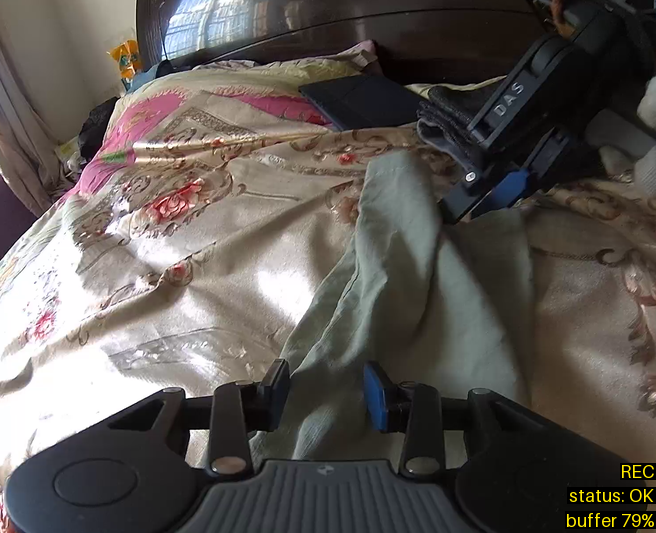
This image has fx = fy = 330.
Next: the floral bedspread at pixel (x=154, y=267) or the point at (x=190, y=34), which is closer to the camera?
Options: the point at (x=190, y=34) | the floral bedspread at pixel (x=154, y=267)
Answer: the floral bedspread at pixel (x=154, y=267)
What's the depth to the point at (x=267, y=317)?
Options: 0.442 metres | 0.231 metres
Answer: 0.231 metres
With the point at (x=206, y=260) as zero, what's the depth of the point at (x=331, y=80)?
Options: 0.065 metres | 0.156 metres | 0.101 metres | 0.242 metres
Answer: 0.242 metres
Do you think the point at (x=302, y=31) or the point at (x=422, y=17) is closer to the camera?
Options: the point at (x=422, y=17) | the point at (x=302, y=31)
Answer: the point at (x=422, y=17)
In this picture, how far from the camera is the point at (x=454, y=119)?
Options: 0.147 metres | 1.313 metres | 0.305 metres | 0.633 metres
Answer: 0.305 metres
